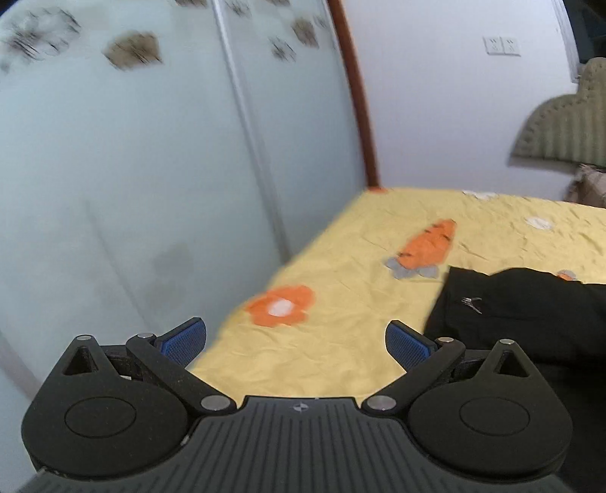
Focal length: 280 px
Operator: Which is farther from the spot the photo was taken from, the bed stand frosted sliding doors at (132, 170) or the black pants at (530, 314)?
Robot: The bed stand frosted sliding doors.
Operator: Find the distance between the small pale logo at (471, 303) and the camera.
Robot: Approx. 328 millimetres.
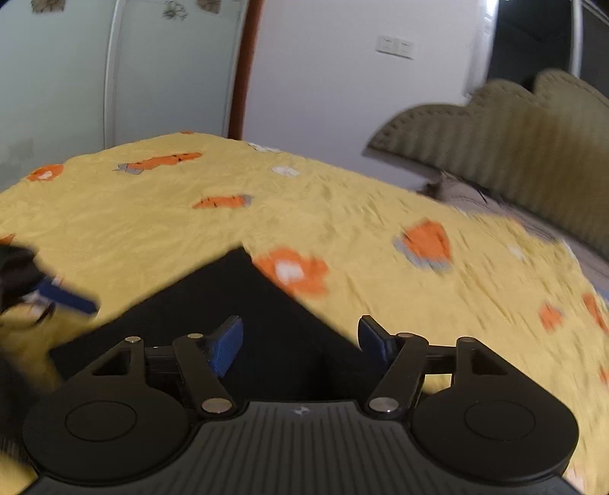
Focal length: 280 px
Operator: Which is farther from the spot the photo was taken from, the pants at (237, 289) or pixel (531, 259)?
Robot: Pixel (531, 259).
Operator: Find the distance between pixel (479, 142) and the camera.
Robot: Approx. 1047 millimetres.
